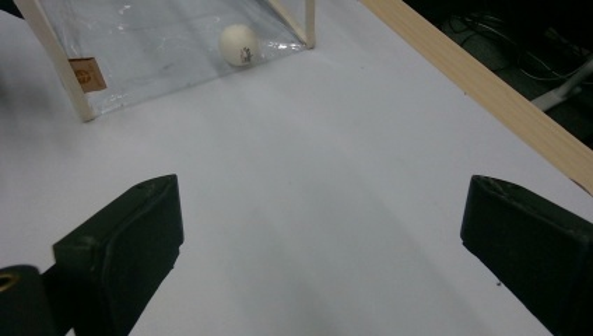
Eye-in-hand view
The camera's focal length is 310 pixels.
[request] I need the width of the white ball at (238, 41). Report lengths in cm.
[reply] 4.0 centimeters
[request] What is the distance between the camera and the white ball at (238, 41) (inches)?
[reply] 12.0 inches
